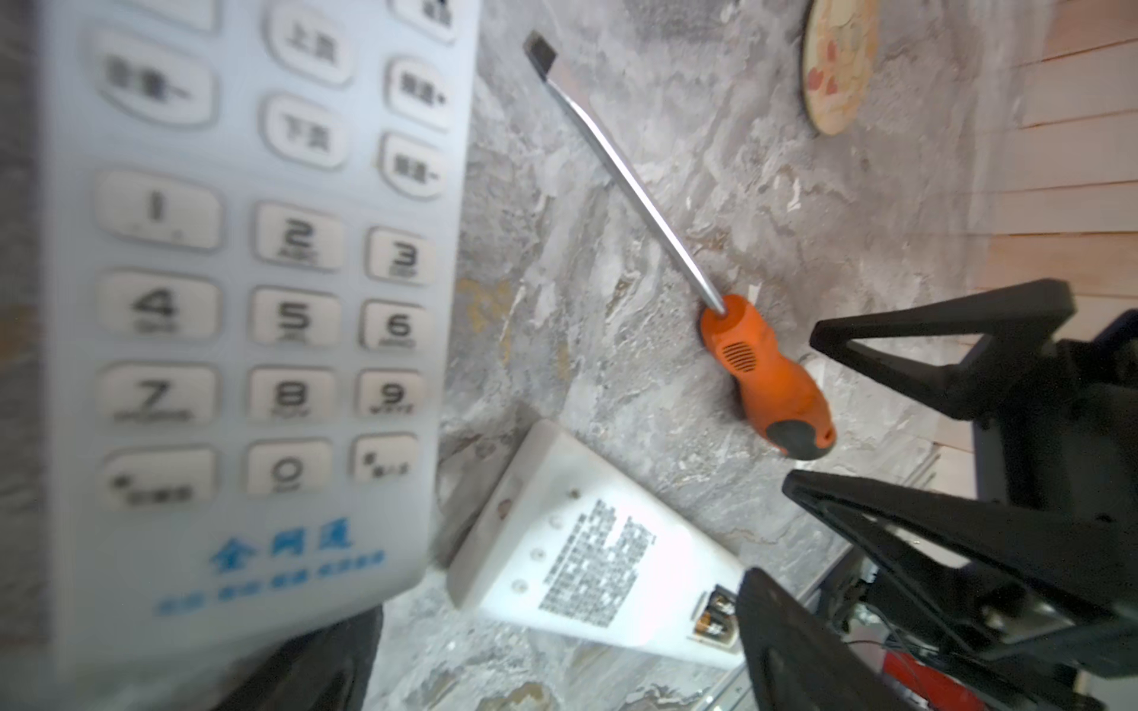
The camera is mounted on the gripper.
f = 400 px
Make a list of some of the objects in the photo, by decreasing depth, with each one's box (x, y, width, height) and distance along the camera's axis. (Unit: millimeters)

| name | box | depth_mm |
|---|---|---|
| orange screwdriver | [524, 31, 312, 429] | 162 |
| round beige coaster | [803, 0, 75, 135] | 160 |
| white plastic box | [447, 421, 297, 248] | 111 |

